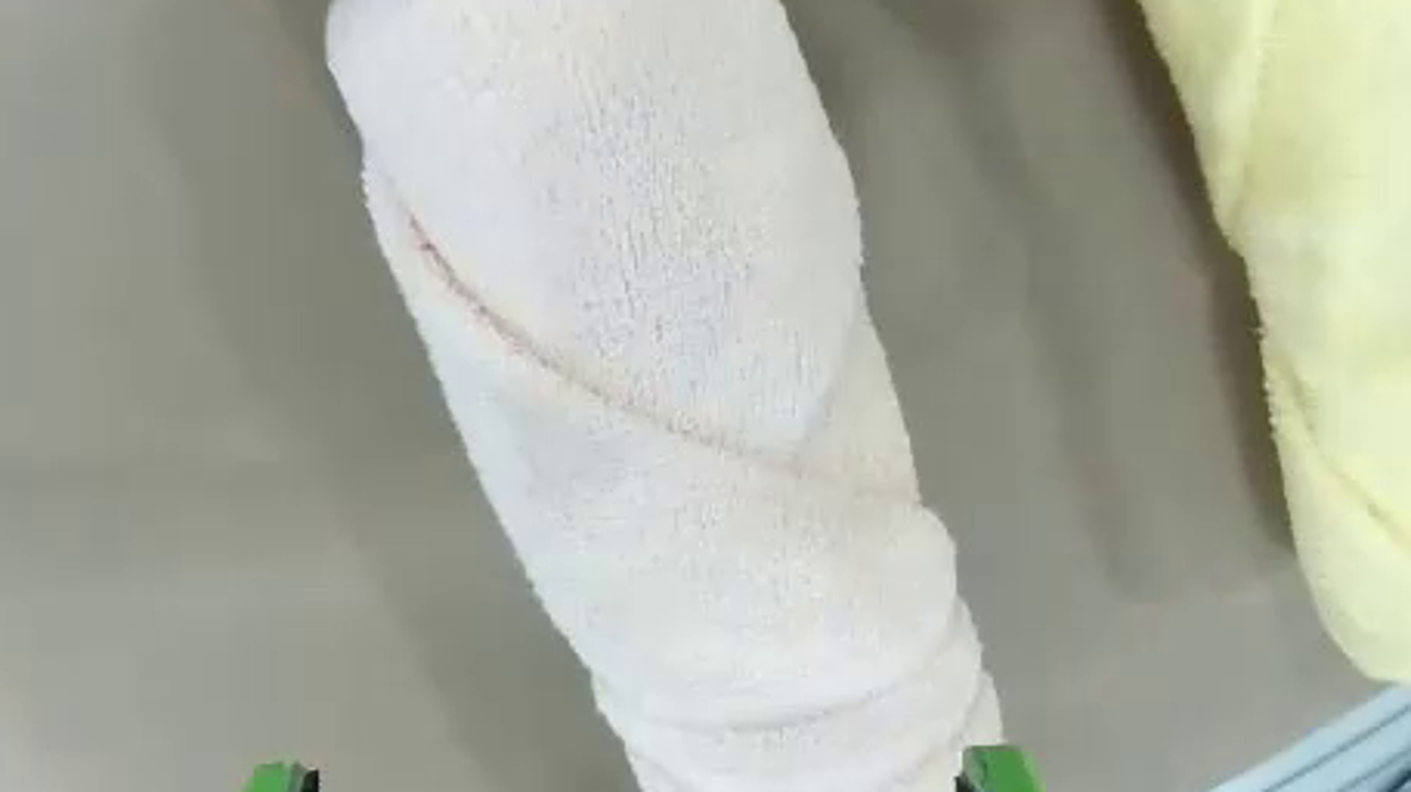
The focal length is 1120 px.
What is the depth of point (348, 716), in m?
0.263
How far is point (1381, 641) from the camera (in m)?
0.210
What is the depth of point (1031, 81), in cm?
21.7
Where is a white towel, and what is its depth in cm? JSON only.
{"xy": [608, 184], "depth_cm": 15.7}
